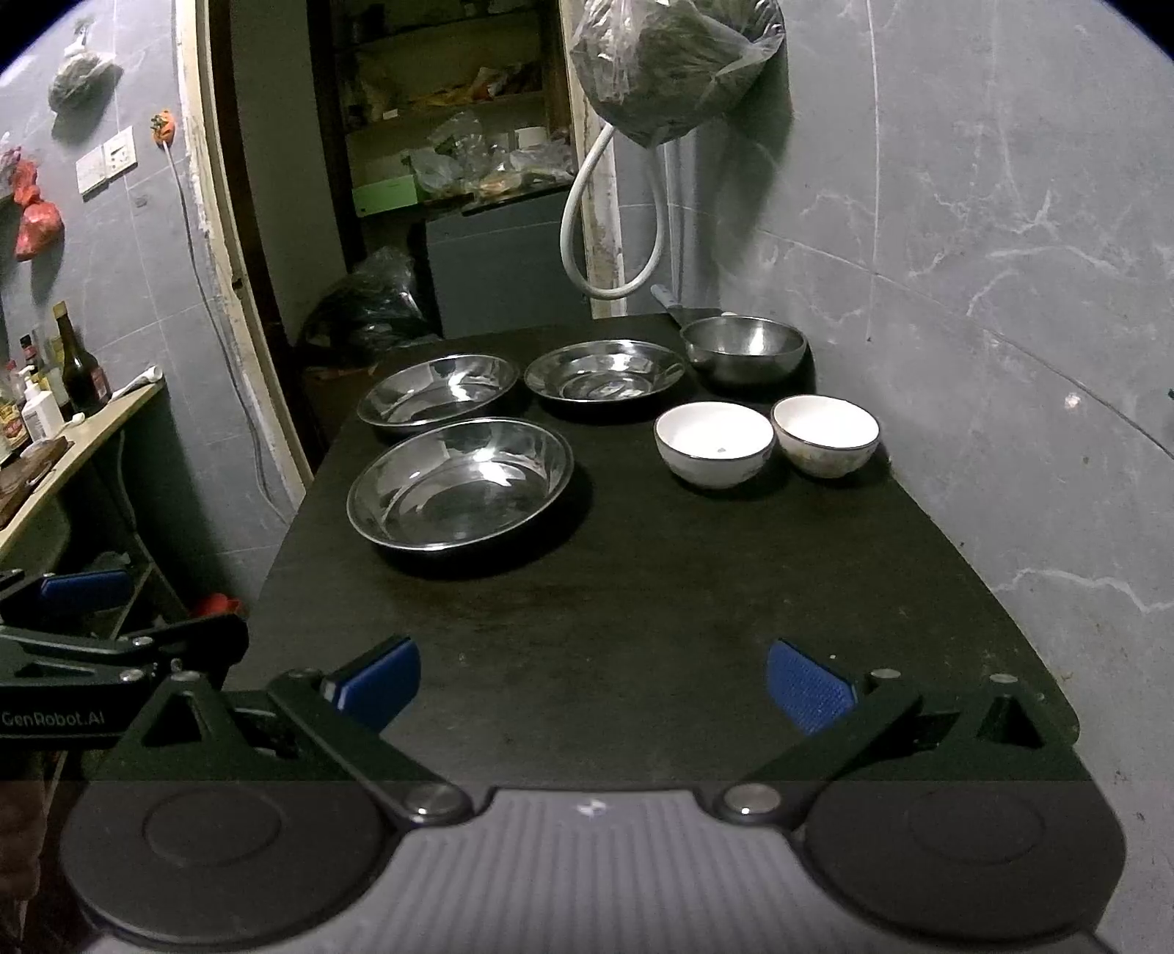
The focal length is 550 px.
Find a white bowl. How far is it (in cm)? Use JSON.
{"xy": [731, 439], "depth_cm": 40.4}
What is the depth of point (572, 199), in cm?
72.8
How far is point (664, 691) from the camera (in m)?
0.265
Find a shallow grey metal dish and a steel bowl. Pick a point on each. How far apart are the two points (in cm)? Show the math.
Shallow grey metal dish: at (588, 372), depth ~ 56.5 cm
Steel bowl: at (467, 481), depth ~ 41.7 cm
Gap in the image plane ~ 15.4 cm
Depth gap = 56.5 - 41.7 = 14.8 cm
Straight-line distance = sqrt(gap in the image plane**2 + depth gap**2) = sqrt(15.4**2 + 14.8**2) = 21.4 cm
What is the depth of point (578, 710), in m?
0.260
